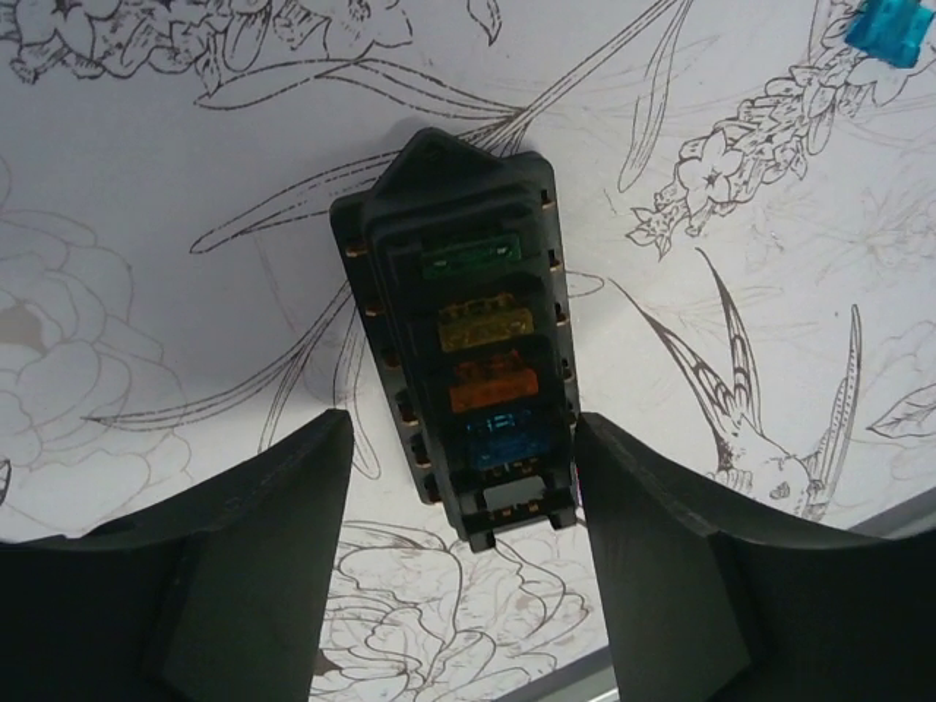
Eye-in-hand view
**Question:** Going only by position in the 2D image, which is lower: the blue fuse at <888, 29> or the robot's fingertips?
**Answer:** The robot's fingertips.

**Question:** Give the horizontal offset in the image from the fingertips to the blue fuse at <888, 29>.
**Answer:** 10.6 centimeters right.

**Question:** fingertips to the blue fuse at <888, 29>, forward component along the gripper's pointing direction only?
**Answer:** 6.3 centimeters.

